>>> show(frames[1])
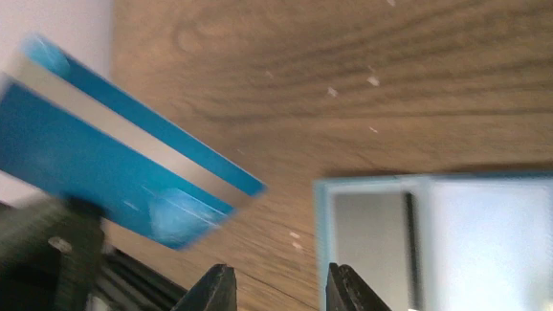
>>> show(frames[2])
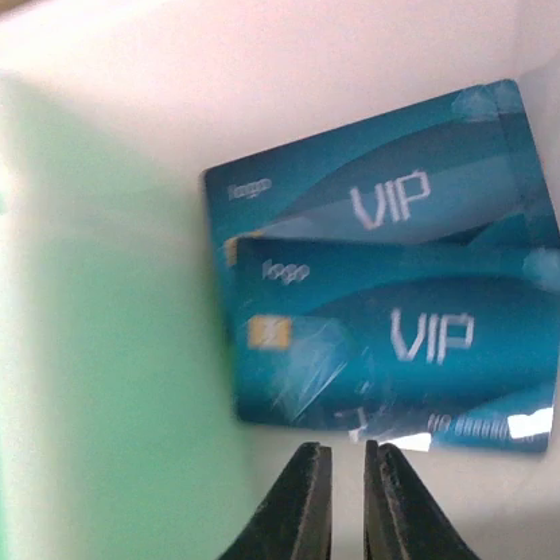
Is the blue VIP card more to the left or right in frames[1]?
left

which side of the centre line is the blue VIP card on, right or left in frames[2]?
right

